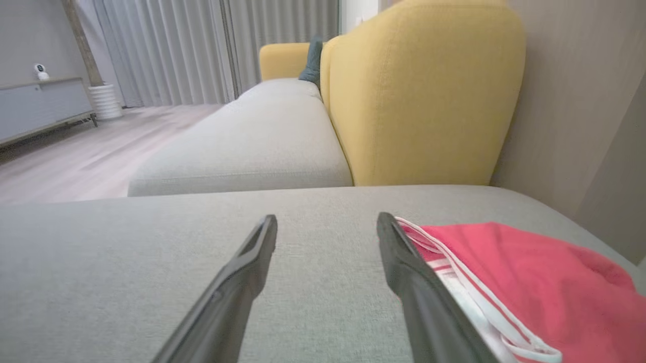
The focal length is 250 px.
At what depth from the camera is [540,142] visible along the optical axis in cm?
46.8

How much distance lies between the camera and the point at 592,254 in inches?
8.36

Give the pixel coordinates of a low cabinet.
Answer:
[41,106]

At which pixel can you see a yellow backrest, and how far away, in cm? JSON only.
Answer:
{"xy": [424, 101], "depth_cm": 46.9}

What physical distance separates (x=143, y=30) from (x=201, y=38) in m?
0.727

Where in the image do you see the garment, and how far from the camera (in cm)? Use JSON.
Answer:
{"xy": [534, 283], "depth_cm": 19.6}

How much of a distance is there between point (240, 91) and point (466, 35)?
3587 millimetres

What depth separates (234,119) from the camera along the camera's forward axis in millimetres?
912

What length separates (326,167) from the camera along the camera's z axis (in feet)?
2.052

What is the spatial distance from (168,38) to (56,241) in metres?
3.890

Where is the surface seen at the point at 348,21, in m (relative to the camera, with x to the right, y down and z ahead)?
(0.259, -1.808, 2.451)

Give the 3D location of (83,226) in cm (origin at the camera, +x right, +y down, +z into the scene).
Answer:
(-34.3, 3.6, 34.3)

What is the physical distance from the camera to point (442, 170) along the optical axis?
0.543m

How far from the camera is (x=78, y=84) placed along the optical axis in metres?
2.308

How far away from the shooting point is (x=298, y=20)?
3114 mm

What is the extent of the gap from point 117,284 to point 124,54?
428.9 cm

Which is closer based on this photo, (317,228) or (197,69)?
(317,228)

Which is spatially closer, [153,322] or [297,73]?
[153,322]

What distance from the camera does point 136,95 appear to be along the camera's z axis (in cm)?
340.1

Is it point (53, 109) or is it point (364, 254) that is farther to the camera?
point (53, 109)
